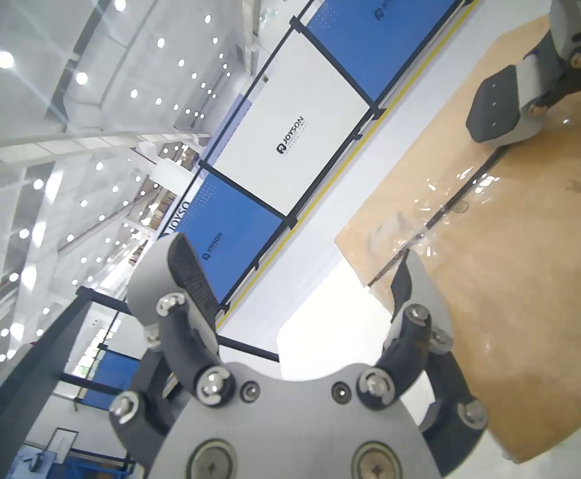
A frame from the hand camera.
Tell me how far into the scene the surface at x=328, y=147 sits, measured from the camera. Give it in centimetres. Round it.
approx. 232 centimetres
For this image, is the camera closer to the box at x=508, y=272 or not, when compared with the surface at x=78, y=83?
yes
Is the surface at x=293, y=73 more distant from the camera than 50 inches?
yes
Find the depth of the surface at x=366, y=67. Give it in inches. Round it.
approx. 80 inches
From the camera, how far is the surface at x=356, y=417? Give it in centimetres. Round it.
approx. 6 centimetres
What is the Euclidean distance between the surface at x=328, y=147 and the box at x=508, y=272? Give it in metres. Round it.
approx. 2.42 metres
